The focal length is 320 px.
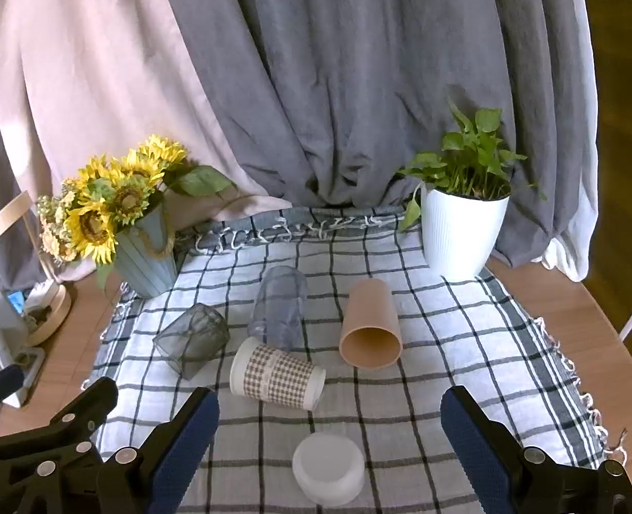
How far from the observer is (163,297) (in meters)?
0.532

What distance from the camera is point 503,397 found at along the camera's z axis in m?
0.303

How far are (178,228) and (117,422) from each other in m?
0.413

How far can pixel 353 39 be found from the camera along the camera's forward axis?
392mm

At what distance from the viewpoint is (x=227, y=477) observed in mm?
270

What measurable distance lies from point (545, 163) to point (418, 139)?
24.9 centimetres

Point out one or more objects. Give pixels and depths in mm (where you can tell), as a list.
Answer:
- checked paper cup (276, 375): 314 mm
- tan cup (371, 326): 335 mm
- short white cup (328, 468): 219 mm
- checked cloth (407, 414): 311 mm
- smoky grey tumbler (192, 337): 394 mm
- clear plastic cup (280, 306)

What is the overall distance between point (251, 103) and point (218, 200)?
0.749 feet

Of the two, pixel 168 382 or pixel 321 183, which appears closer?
pixel 168 382

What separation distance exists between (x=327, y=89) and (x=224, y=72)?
17.7 cm

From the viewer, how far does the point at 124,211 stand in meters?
0.378

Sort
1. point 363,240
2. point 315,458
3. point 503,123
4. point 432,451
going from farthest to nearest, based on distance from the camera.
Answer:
1. point 363,240
2. point 503,123
3. point 432,451
4. point 315,458

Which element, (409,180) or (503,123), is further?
(409,180)

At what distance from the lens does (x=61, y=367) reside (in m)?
0.419

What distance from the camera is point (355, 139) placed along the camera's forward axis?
1.649ft

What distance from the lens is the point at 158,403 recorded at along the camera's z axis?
1.153 ft

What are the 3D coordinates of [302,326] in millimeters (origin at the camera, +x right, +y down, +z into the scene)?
(-20, 99, 442)

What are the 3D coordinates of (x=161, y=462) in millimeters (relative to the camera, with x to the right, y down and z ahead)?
(-43, 54, 65)
